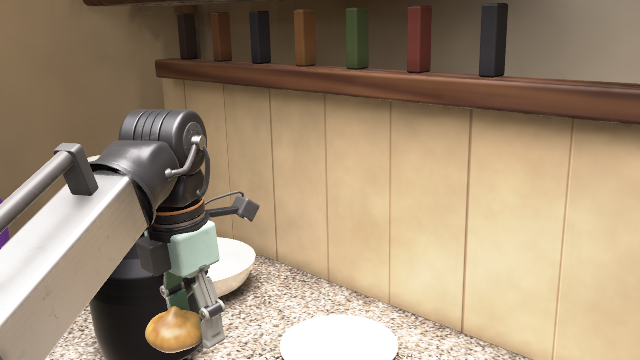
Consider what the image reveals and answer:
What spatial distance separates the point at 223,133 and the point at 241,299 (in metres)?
0.47

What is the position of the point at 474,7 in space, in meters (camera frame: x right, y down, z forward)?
(0.377, -0.421, 1.482)

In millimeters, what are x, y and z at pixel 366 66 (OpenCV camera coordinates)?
(94, -230, 1230)

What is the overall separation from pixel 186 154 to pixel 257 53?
0.83m

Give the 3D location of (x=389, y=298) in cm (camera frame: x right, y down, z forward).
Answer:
(14.9, 25.5, 130.4)

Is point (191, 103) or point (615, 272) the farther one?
point (191, 103)

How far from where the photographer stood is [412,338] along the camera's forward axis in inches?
46.25

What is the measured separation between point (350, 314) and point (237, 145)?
0.55m

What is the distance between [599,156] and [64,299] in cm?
79.1

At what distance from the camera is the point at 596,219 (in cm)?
95.6

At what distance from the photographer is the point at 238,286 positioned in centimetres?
135.1

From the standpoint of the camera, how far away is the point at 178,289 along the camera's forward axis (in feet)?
2.42

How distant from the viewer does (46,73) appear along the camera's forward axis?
191.3cm

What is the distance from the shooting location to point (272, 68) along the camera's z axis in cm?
134.1

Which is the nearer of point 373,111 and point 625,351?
point 625,351

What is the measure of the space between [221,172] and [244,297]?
41.2 centimetres

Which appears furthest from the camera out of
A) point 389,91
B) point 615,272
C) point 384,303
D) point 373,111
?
point 384,303

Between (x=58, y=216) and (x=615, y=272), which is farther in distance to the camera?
(x=615, y=272)

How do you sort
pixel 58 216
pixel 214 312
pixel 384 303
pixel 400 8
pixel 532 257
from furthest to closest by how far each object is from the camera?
pixel 400 8
pixel 384 303
pixel 532 257
pixel 214 312
pixel 58 216

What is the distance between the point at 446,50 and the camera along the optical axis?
156.1 centimetres

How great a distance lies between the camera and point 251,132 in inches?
59.76

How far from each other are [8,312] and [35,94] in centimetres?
167.1

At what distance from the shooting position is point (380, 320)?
1.25 meters
